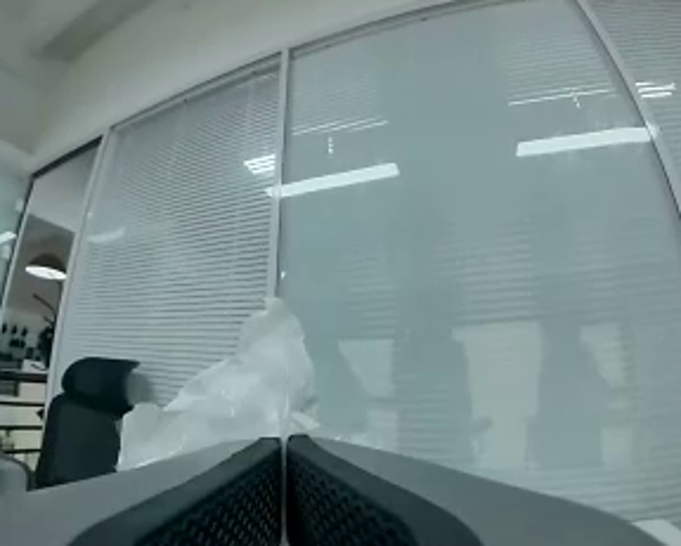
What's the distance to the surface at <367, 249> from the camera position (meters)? Estimated at 0.956 meters.
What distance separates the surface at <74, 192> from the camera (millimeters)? It's roughly 1689 millimeters from the lens.
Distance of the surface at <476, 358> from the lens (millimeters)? Depth: 795 millimeters.
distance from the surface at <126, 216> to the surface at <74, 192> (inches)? 28.5 inches or so.
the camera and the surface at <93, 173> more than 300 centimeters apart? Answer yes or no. No
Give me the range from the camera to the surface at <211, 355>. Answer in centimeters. Approximately 103.2 centimeters.
